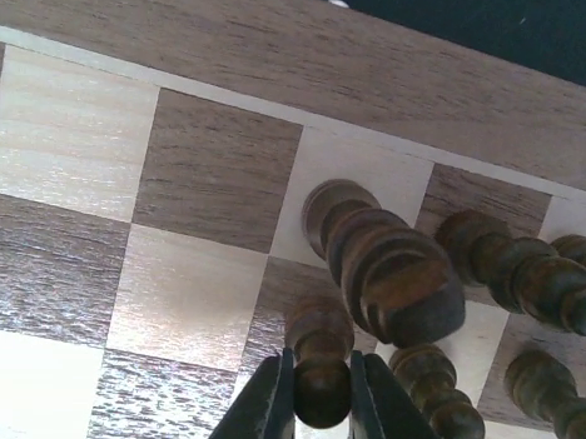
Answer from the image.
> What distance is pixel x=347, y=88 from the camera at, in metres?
It's 0.104 metres away.
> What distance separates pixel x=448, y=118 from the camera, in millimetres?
Roughly 107 millimetres.
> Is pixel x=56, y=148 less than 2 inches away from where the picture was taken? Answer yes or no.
No
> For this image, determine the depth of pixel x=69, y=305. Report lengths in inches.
About 4.3 inches.
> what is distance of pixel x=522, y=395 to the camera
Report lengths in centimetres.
Roughly 11.8 centimetres from the viewpoint.
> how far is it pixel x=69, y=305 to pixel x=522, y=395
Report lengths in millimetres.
Around 108 millimetres, point to point.
